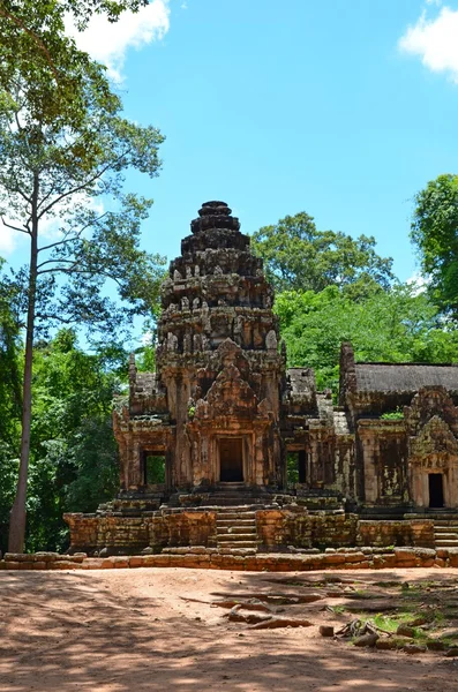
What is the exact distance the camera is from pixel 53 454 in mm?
32906

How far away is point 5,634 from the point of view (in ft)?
31.4

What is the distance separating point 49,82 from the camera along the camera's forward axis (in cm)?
1689

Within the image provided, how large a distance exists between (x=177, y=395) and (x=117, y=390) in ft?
26.1

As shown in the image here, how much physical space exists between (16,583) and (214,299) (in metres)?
16.0

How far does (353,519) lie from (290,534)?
235 centimetres

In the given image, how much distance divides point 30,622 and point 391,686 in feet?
16.4

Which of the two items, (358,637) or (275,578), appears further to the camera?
(275,578)

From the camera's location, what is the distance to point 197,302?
2716cm

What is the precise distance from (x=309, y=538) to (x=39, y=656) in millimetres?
14159

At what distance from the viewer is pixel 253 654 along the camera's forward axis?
27.7ft

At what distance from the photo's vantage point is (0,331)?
97.6ft

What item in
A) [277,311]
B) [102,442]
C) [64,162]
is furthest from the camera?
[277,311]

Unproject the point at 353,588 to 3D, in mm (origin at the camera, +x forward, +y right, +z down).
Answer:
(13570, 1997, 3893)

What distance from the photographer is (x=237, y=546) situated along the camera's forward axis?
2091 cm

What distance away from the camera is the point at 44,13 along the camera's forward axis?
1562 cm

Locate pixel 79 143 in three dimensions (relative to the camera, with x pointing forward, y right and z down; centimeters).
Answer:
(1828, -324, -437)

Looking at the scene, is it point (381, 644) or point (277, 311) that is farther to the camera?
point (277, 311)

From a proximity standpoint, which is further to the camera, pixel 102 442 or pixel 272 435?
pixel 102 442

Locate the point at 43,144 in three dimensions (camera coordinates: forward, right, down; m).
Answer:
(27.83, -6.11, -6.62)

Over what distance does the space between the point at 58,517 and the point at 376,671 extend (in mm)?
27200

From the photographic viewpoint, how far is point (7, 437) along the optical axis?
3316 cm

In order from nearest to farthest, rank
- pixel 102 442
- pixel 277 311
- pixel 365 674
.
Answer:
pixel 365 674
pixel 102 442
pixel 277 311
